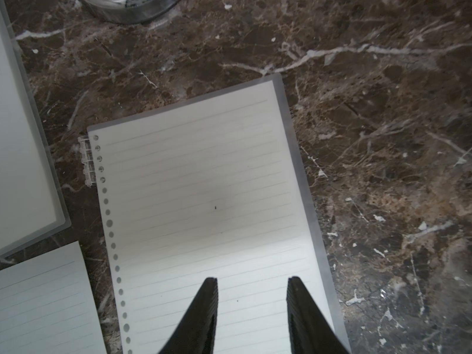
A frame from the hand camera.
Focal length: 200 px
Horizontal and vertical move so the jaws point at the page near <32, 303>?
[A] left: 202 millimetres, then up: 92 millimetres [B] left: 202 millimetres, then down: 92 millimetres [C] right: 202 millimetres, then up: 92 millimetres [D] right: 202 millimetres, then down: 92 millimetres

[B] left: 202 millimetres, then down: 92 millimetres

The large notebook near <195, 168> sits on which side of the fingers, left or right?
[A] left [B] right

[A] left

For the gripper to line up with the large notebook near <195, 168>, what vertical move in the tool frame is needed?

Up: 11 millimetres

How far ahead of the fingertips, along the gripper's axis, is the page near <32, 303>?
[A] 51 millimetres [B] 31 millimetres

[A] 51 millimetres

